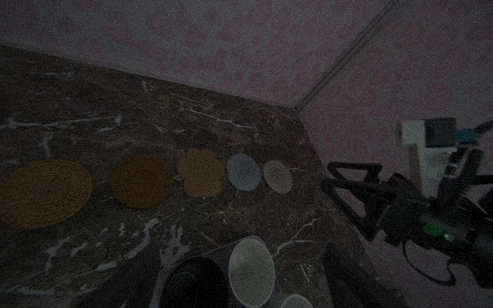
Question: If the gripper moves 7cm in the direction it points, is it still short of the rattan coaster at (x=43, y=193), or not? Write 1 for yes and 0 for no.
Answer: 1

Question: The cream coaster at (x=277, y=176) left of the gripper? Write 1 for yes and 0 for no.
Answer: 0

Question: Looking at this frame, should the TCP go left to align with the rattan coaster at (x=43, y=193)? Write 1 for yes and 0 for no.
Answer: 1

